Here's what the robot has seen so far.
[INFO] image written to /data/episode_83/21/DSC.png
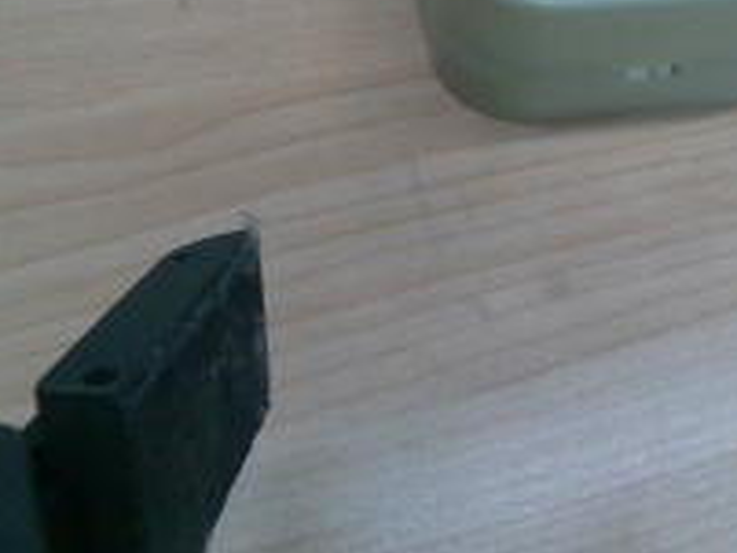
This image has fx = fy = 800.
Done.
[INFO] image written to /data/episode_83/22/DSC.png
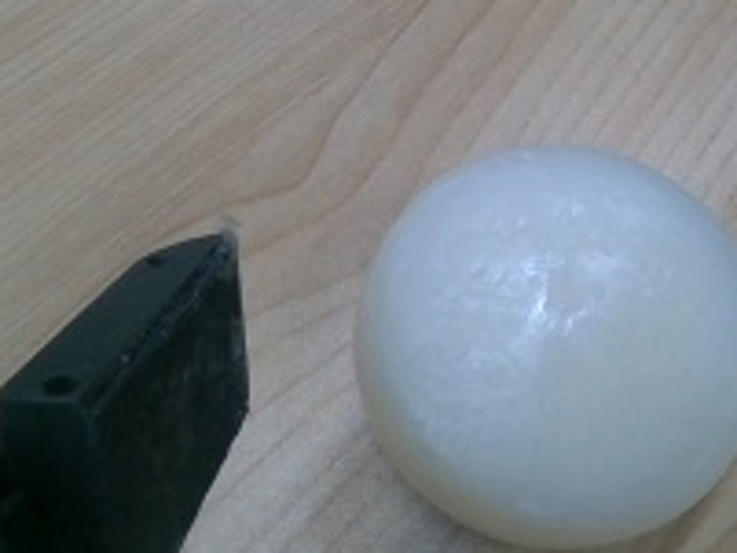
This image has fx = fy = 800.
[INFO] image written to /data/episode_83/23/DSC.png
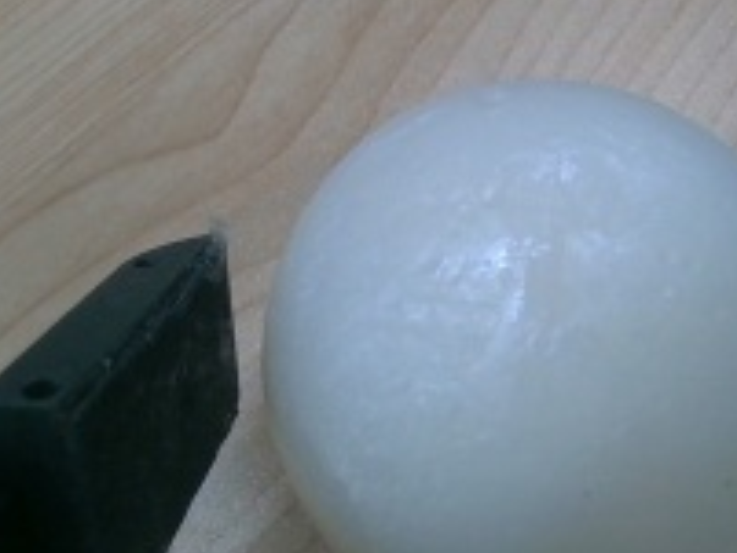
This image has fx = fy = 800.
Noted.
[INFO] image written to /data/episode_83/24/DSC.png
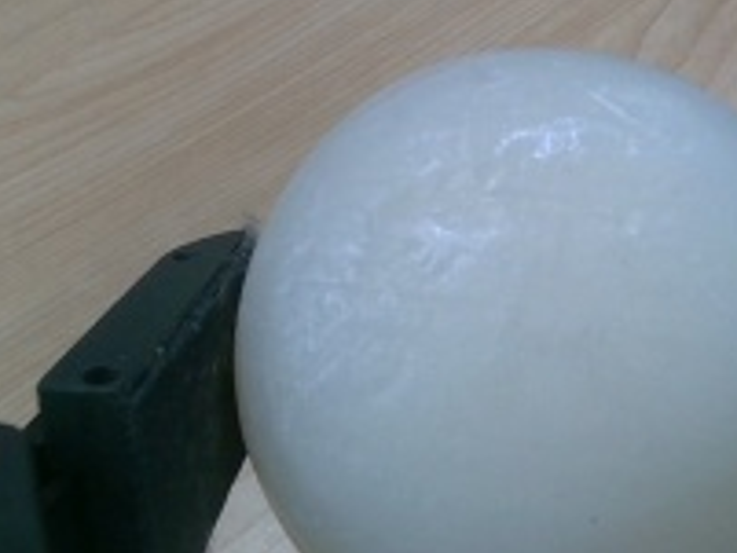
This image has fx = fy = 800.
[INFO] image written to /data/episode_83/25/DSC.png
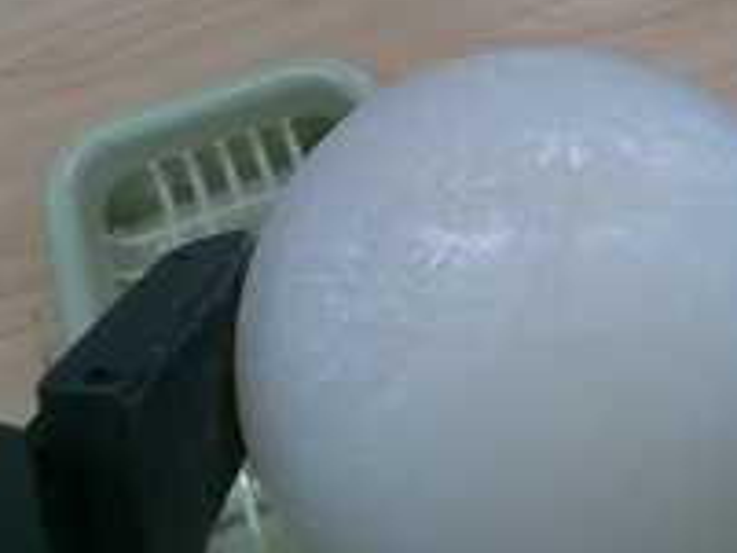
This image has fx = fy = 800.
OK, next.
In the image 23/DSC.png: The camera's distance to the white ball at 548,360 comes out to 8.1 centimeters.
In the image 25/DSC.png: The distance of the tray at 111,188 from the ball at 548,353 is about 15.8 centimeters.
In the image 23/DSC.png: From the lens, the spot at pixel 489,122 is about 9.3 centimeters away.
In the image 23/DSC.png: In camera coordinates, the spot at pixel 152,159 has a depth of 13.7 centimeters.
